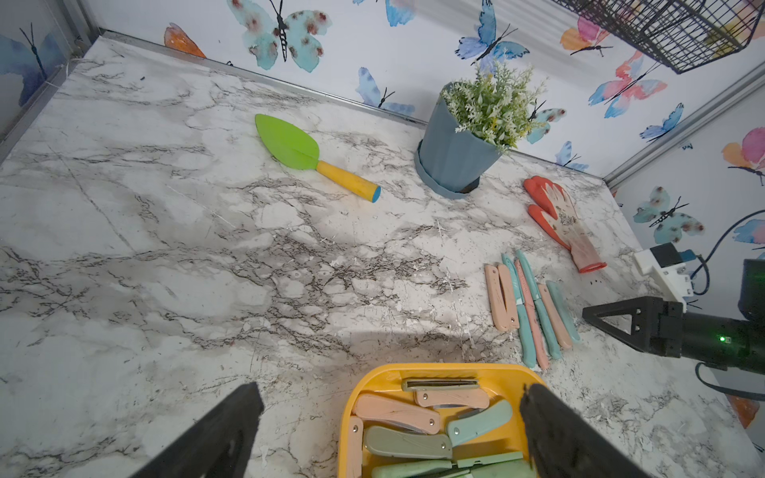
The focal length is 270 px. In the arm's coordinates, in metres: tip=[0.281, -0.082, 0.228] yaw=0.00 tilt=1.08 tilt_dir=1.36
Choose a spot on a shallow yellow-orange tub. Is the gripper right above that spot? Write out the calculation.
Shallow yellow-orange tub: pixel (500, 379)
Where the gripper would land: (308, 415)
Offset right in the picture ≈ 0.214 m
Offset up in the picture ≈ 0.035 m
Picture right, in the arm's axes = (cos(yaw), sin(yaw)) = (cos(0.00), sin(0.00)) = (1.000, 0.000)
Picture up, in the arm's axes = (-sin(yaw), cos(yaw)) = (0.000, 1.000)
Move = offset right × picture right + offset up × picture up = 0.214 × (1.000, 0.000) + 0.035 × (0.000, 1.000) = (0.214, 0.035) m
New position = tip + move = (0.281, -0.082) + (0.214, 0.035) = (0.495, -0.047) m
Distance to move = √(0.214² + 0.035²) = 0.217 m
Lined up (within 0.02 m)? 0.217 ≥ 0.02, so no
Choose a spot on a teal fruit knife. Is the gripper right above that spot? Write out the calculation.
Teal fruit knife: pixel (554, 349)
Where the gripper would land: (308, 415)
Offset right in the picture ≈ 0.356 m
Offset up in the picture ≈ 0.084 m
Picture right, in the arm's axes = (cos(yaw), sin(yaw)) = (cos(0.00), sin(0.00)) = (1.000, 0.000)
Picture up, in the arm's axes = (-sin(yaw), cos(yaw)) = (0.000, 1.000)
Move = offset right × picture right + offset up × picture up = 0.356 × (1.000, 0.000) + 0.084 × (0.000, 1.000) = (0.356, 0.084) m
New position = tip + move = (0.281, -0.082) + (0.356, 0.084) = (0.637, 0.002) m
Distance to move = √(0.356² + 0.084²) = 0.366 m
Lined up (within 0.02 m)? 0.366 ≥ 0.02, so no
